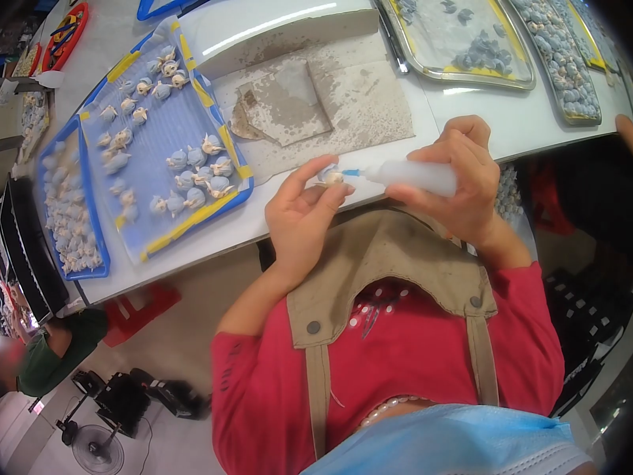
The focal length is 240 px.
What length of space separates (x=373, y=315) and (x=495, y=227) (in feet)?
0.522

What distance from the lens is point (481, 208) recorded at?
16.2 centimetres

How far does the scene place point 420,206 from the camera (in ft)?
0.593

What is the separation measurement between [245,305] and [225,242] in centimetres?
9.5

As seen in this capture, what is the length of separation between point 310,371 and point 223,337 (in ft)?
0.604

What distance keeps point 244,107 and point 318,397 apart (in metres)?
0.327

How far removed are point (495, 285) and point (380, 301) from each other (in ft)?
0.482

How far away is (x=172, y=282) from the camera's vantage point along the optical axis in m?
1.219

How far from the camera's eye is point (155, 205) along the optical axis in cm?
28.8

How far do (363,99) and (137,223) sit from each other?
377 millimetres

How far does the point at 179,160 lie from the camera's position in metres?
0.271

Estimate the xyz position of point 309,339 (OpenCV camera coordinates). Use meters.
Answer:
(-0.006, 0.095, 0.212)

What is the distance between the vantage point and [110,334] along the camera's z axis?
0.826 metres

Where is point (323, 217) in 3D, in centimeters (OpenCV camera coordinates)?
(0.6, -2.0, 23.5)

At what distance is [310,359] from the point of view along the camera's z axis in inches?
7.76

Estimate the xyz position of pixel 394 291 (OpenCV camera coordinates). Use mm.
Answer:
(79, 54, 233)

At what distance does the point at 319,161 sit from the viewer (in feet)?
0.758

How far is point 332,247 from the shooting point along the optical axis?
0.907 feet
